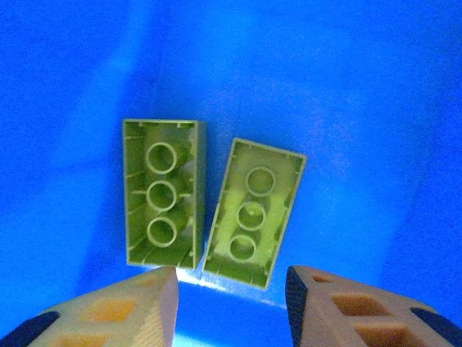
What's the left-right, up-down, front-back correction to get the jaws on the green brick seen at (263, 173)? Report lengths in meters.

right: 0.015 meters, up: 0.016 meters, forward: 0.048 meters

